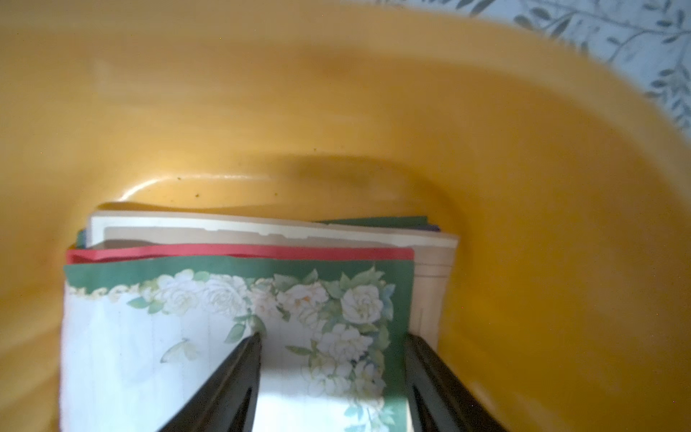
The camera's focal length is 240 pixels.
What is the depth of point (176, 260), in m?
0.08
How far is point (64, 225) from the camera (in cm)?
8.8
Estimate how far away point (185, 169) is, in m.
0.09
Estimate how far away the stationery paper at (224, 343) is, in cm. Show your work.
Physical size ≈ 12.1 cm
Edge pixels: (62, 343), (402, 343)
Apparent size = 402 − 62 = 340 px
Depth = focal length × physical size ÷ apparent size = 240 × 12.1 ÷ 340 = 8.5 cm
